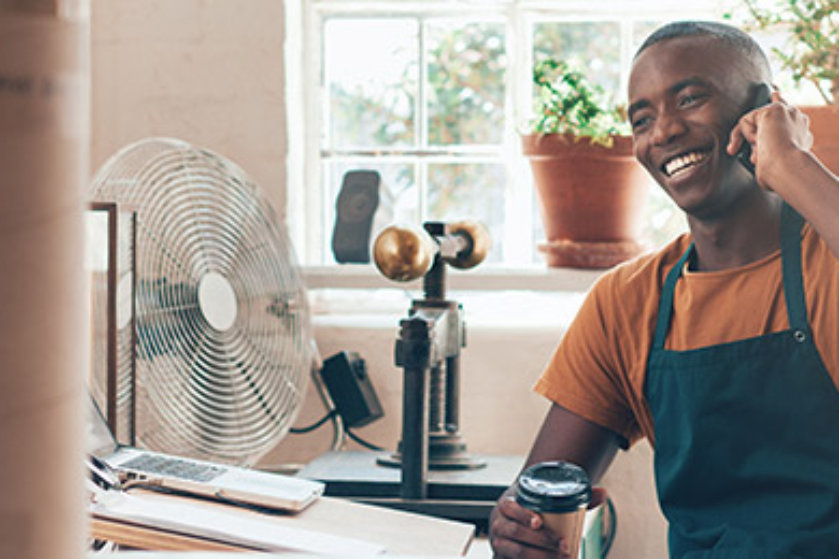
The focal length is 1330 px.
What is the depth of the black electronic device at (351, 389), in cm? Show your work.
Endpoints: (336, 352), (364, 427)
Actual size ~ 14.3 cm
Apparent size = sqrt((364 - 336)**2 + (427 - 352)**2) = 80 px
Distance = focal length * actual size / apparent size = 1330 * 14.3 / 80 = 237.7 cm
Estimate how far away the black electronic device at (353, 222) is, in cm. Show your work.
Endpoints: (361, 169), (351, 264)
Actual size ~ 19.5 cm
Apparent size = sqrt((361 - 351)**2 + (264 - 169)**2) = 96 px
Distance = focal length * actual size / apparent size = 1330 * 19.5 / 96 = 270.2 cm
